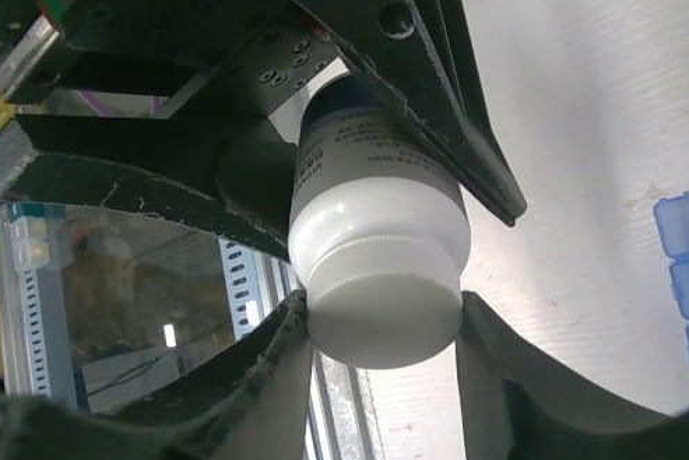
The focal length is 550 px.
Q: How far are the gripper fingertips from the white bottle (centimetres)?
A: About 2.8 centimeters.
